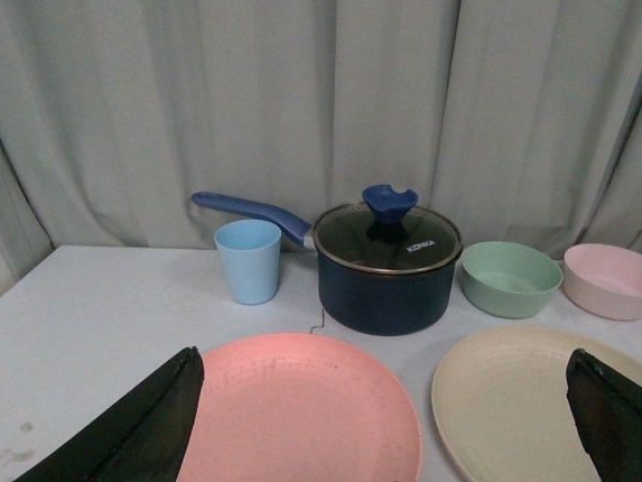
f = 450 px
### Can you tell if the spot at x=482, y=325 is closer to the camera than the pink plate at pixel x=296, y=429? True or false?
false

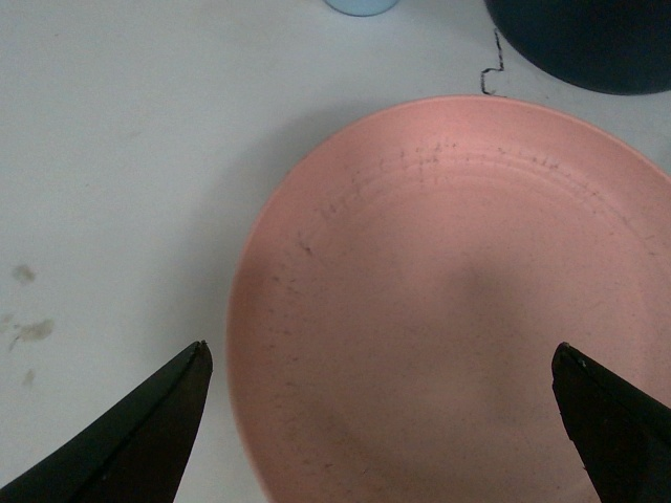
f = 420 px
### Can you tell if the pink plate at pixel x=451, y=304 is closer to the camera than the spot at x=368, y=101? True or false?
true

